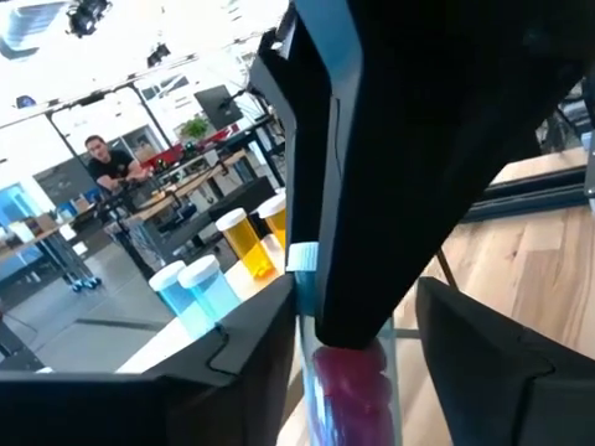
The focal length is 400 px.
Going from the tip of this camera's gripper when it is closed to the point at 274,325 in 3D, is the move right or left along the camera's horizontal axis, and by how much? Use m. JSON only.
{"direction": "left", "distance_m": 0.023}

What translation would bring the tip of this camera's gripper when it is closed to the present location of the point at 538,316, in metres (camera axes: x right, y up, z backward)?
(0.203, -0.066, -0.243)

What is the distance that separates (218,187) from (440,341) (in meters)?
4.148

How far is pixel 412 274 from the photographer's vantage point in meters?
0.084

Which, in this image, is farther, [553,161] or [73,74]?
[73,74]

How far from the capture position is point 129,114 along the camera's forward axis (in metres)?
4.543

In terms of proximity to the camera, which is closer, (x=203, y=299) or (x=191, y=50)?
(x=203, y=299)

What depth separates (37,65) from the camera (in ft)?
14.009

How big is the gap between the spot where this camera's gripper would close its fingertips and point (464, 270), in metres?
0.410

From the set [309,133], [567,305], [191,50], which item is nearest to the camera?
[309,133]

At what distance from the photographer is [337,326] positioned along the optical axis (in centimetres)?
9.1

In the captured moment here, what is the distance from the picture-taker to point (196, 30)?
492.2 cm

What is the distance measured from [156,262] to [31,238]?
1.931m

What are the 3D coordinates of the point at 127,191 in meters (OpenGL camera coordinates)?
(-1.476, 0.276, -3.607)

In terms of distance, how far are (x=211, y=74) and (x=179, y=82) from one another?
40.1 cm

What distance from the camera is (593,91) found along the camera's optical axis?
0.393 metres

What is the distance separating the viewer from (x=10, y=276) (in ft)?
15.572

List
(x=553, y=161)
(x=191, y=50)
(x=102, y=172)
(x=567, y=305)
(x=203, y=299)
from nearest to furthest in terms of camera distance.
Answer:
1. (x=203, y=299)
2. (x=567, y=305)
3. (x=553, y=161)
4. (x=102, y=172)
5. (x=191, y=50)

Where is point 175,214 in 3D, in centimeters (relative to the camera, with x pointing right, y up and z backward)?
(-107.6, 7.2, -365.3)

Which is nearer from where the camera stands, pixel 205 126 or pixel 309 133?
pixel 309 133

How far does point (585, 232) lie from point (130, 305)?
4208 millimetres

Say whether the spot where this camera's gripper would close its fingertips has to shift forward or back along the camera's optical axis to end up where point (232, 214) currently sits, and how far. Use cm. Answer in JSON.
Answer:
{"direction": "forward", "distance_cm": 24.3}

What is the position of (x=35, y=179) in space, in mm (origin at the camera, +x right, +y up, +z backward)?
(-2858, 482, -4585)

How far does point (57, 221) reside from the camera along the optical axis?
466.5cm

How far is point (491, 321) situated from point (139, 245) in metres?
3.982

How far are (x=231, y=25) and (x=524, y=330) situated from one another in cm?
555.9

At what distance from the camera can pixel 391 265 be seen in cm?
8.2
